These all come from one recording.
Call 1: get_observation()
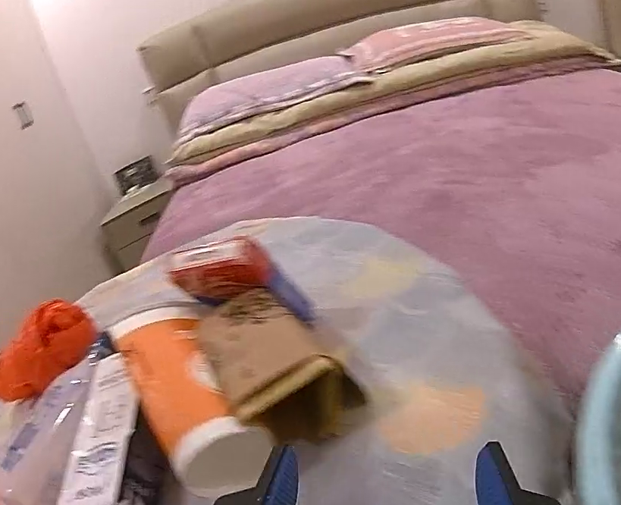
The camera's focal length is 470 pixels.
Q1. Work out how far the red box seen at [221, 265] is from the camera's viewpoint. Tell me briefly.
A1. Looks like 10.4 in.

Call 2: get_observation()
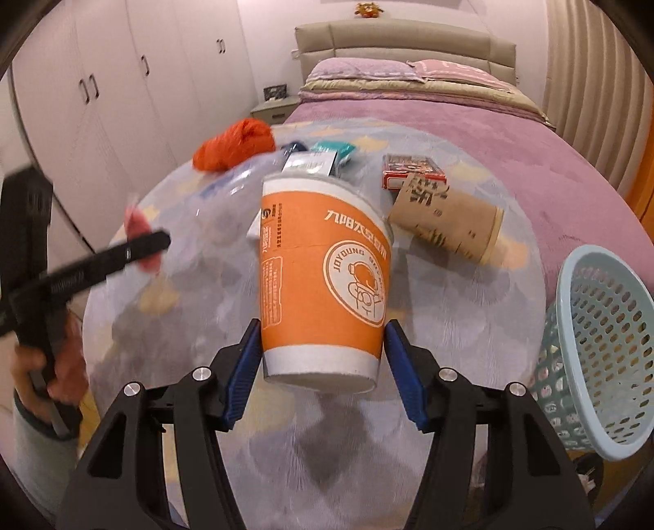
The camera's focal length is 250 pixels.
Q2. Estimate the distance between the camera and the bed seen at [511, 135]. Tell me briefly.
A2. 32.8 in or so.

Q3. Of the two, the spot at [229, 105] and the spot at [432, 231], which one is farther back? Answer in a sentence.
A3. The spot at [229, 105] is more distant.

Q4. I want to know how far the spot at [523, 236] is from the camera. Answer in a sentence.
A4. I'd say 7.7 in.

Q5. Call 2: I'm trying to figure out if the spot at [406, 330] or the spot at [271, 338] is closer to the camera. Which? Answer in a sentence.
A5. I'd say the spot at [271, 338].

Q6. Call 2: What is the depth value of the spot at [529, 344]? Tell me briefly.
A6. 5.3 in or so.

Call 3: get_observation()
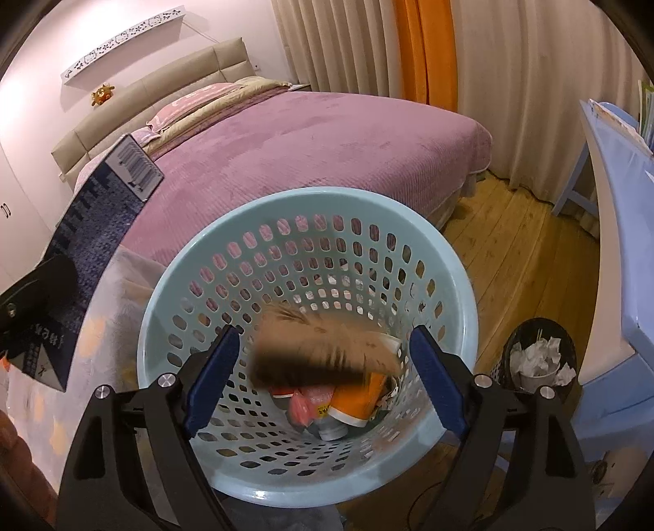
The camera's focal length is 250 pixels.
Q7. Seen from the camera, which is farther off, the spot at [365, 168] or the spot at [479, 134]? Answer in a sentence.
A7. The more distant is the spot at [479, 134].

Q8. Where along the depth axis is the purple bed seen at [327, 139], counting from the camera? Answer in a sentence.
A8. The depth is 28.9 in.

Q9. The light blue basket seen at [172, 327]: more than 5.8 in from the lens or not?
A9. Yes.

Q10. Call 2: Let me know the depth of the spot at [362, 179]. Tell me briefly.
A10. Close to 11.1 in.

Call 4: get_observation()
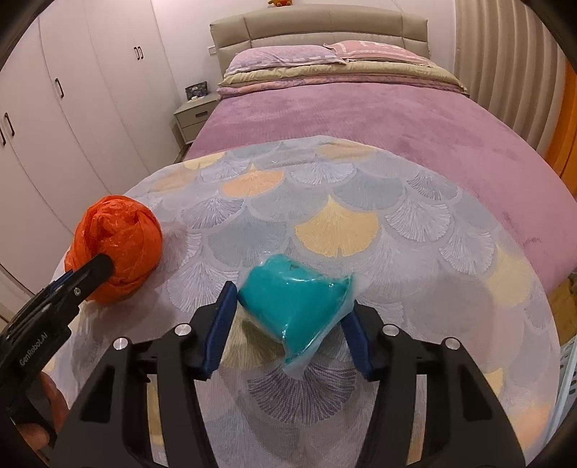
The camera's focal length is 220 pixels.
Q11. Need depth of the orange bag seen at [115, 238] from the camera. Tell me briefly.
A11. 4.7 in or so.

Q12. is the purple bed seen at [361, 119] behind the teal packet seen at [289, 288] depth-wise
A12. Yes.

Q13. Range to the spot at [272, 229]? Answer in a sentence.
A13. The spot at [272, 229] sits about 6.4 in away.

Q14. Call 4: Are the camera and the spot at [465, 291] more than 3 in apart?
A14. Yes.

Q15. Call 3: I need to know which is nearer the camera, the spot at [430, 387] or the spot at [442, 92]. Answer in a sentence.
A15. The spot at [430, 387] is closest.

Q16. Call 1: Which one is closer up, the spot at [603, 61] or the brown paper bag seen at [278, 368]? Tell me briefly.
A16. Should be the brown paper bag seen at [278, 368].

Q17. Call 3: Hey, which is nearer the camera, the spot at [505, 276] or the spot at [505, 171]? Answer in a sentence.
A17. The spot at [505, 276] is closer.

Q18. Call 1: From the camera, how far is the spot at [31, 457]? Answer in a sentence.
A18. It's about 10.0 in away.

